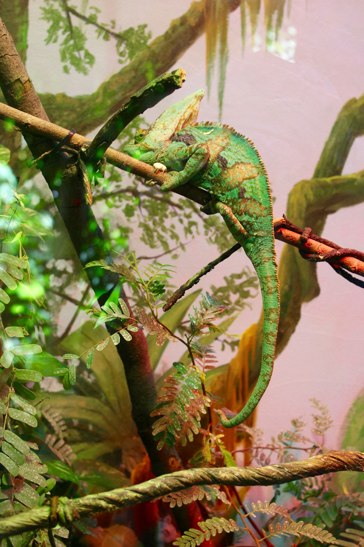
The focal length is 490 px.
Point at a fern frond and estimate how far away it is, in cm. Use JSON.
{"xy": [179, 407], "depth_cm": 64.8}
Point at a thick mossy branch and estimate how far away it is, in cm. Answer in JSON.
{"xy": [134, 111], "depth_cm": 54.1}
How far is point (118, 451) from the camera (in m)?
0.96
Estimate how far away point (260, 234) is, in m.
0.63
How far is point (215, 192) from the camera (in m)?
0.66
